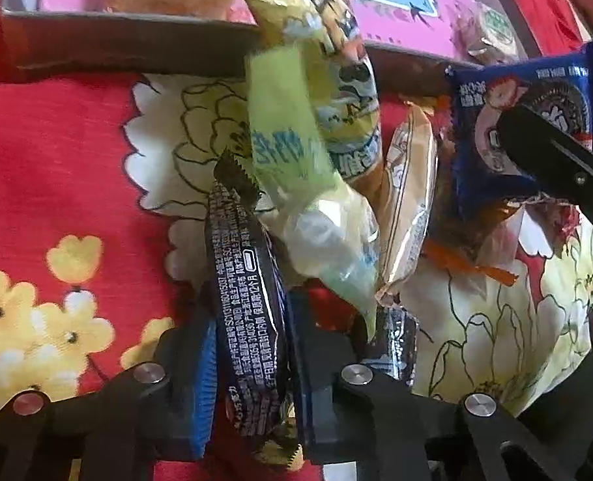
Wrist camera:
At what distance from the camera does the spot at pixel (345, 233) appear? Report lengths in inches.
Answer: 4.4
What's the camera depth reading for the dark chocolate bar at (244, 301)? Report lengths in inches.
Answer: 4.0
What depth would a depth sensor at the camera report for the spot at pixel (254, 61)? Report lengths in inches.
Answer: 3.8
Which is nearer to the camera, would you say: the spot at pixel (185, 329) or the spot at pixel (407, 148)?
Answer: spot at pixel (185, 329)
Guess how far the spot at pixel (507, 368) is from the lens. Report lengths in inches.
Answer: 7.0
Depth of the spot at pixel (493, 411) from the viewer? Report lengths in inches.
Answer: 2.7
i need the depth for the spot at pixel (307, 74)
Report lengths in inches.
Answer: 4.1
What distance separates the dark chocolate bar at (244, 301) from the spot at pixel (345, 233)? Report lengths in inches.
Answer: 1.3
